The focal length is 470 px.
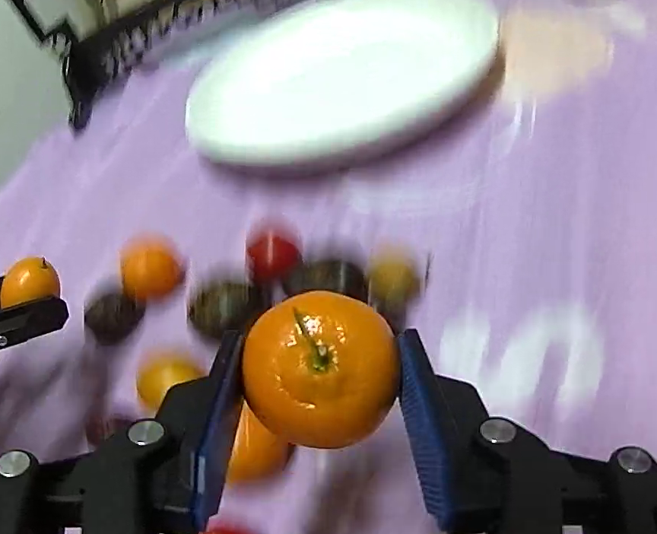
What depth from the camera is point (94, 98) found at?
57.3cm

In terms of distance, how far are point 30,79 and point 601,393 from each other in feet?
5.274

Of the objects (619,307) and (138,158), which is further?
(138,158)

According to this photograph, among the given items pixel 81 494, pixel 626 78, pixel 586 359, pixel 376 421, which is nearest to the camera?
pixel 81 494

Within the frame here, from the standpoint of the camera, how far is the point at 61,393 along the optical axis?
0.845 ft

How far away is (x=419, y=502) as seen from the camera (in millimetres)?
162

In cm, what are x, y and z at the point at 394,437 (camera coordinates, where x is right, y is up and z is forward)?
(2.7, -7.1, 18.3)

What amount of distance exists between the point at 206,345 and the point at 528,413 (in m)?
0.165

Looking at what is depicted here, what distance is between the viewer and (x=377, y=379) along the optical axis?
0.107m

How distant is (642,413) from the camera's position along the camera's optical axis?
145 mm

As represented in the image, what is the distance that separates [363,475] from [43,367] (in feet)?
0.769

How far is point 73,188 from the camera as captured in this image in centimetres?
42.6

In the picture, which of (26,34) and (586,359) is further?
(26,34)

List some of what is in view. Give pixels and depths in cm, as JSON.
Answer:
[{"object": "empty white oval plate", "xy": [343, 87], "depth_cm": 35.4}, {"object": "stemmed orange", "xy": [320, 383], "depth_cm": 10.2}]

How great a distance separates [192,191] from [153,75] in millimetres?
319

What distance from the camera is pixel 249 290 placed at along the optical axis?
23.4 cm

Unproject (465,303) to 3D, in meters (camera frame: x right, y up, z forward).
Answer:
(0.063, -0.017, 0.210)

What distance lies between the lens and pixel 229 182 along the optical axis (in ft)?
1.085
